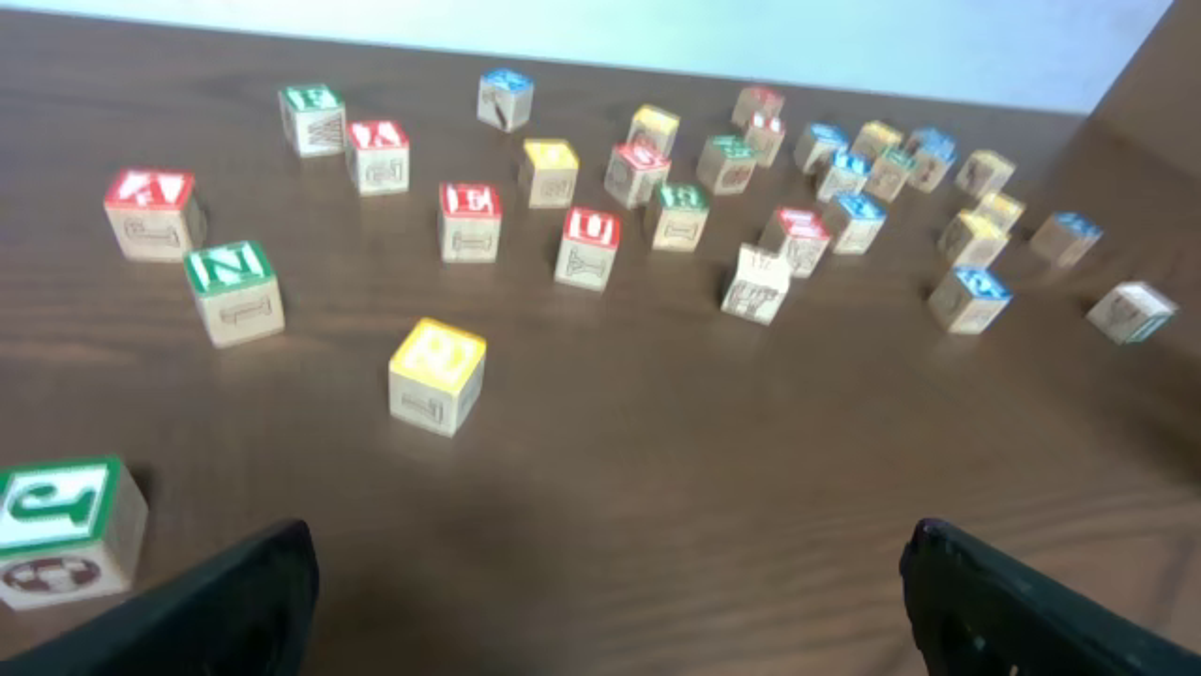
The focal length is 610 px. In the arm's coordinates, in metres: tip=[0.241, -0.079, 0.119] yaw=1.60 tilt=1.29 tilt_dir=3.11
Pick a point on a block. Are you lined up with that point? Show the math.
Block: at (72, 513)
Going straight down, the gripper lands: below the image
Error right in the image: about -0.134 m
Error up in the image: about 0.045 m
Image right, in the arm's axes = (cos(yaw), sin(yaw)) = (cos(1.60), sin(1.60)) = (-0.029, 1.000)
Image up, in the arm's axes = (-sin(yaw), cos(yaw)) = (-1.000, -0.029)
Move = error right * image right + error up * image up = -0.134 * (-0.029, 1.000) + 0.045 * (-1.000, -0.029) = (-0.041, -0.135) m
New position = tip + move = (0.241, -0.079) + (-0.041, -0.135) = (0.200, -0.214) m
Distance to move = sqrt((-0.041)^2 + (-0.135)^2) = 0.141 m
Lined up (within 0.02 m)? 0.141 >= 0.02, so no
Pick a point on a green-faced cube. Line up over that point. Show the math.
Green-faced cube: at (310, 104)
Going straight down, the gripper lands: below the image
Error right in the image: about -0.161 m
Error up in the image: about 0.312 m
Image right, in the arm's axes = (cos(yaw), sin(yaw)) = (cos(1.60), sin(1.60)) = (-0.029, 1.000)
Image up, in the arm's axes = (-sin(yaw), cos(yaw)) = (-1.000, -0.029)
Move = error right * image right + error up * image up = -0.161 * (-0.029, 1.000) + 0.312 * (-1.000, -0.029) = (-0.307, -0.170) m
New position = tip + move = (0.241, -0.079) + (-0.307, -0.170) = (-0.066, -0.249) m
Distance to move = sqrt((-0.307)^2 + (-0.170)^2) = 0.351 m
Lined up to begin with (within 0.02 m)? 0.351 >= 0.02, so no
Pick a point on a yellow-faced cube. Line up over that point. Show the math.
Yellow-faced cube: at (436, 367)
Going straight down, the gripper lands: below the image
Error right in the image: about -0.046 m
Error up in the image: about 0.121 m
Image right, in the arm's axes = (cos(yaw), sin(yaw)) = (cos(1.60), sin(1.60)) = (-0.029, 1.000)
Image up, in the arm's axes = (-sin(yaw), cos(yaw)) = (-1.000, -0.029)
Move = error right * image right + error up * image up = -0.046 * (-0.029, 1.000) + 0.121 * (-1.000, -0.029) = (-0.120, -0.050) m
New position = tip + move = (0.241, -0.079) + (-0.120, -0.050) = (0.121, -0.129) m
Distance to move = sqrt((-0.120)^2 + (-0.050)^2) = 0.130 m
Lined up to begin with (within 0.02 m)? 0.130 >= 0.02, so no
